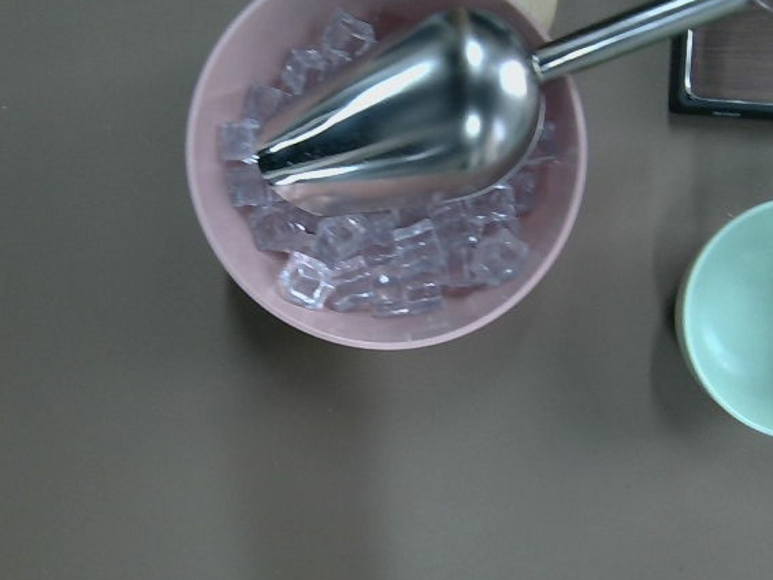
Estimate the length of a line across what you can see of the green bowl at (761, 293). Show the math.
Real span: about 12.4 cm
Edges: (758, 205), (758, 430)
Apparent span = 430 - 205 = 225 px
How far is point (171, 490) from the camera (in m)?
0.405
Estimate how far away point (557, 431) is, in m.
0.402
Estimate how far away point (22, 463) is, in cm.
40.7
